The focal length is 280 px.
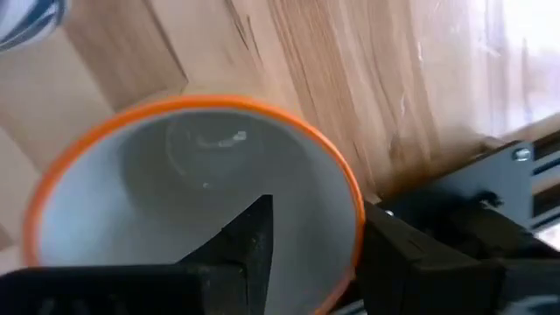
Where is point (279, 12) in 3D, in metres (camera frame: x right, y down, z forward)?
(-0.003, -0.080, 0.155)

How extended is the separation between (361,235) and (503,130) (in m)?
0.200

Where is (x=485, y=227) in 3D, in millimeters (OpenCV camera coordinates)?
(120, 41, 170)

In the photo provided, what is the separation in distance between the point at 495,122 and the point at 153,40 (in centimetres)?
23.9

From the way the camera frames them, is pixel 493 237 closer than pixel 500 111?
Yes

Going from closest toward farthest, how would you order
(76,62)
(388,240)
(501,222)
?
(388,240)
(76,62)
(501,222)

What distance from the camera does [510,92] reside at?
0.206 metres

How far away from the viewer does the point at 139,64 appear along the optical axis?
14.9 cm

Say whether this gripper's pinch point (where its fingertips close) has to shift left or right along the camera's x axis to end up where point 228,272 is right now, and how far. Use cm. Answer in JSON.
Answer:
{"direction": "left", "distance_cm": 2.1}

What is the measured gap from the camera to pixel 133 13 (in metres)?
0.141

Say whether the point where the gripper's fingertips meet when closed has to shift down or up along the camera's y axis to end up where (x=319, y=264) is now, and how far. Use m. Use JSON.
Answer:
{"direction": "down", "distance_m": 0.019}

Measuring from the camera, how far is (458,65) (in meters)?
0.189

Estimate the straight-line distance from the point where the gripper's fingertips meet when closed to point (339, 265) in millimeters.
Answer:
25

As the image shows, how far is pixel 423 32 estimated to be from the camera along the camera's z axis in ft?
0.578

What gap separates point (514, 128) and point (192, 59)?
0.239m

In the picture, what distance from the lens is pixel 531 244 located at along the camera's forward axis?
15.6 cm

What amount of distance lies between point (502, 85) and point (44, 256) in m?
0.264

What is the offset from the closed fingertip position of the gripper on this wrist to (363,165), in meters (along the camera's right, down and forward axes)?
(0.044, -0.013, 0.092)

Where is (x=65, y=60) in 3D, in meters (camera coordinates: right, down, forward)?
(-0.111, -0.049, 0.142)

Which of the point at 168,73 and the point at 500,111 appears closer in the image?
the point at 168,73

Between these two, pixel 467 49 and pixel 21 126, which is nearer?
pixel 21 126

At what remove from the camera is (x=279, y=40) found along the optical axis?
16.0 cm

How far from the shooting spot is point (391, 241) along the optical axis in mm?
69

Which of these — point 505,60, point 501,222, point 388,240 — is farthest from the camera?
point 505,60

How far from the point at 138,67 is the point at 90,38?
2.5cm

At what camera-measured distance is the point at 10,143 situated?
0.149 metres

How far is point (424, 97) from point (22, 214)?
0.853 feet
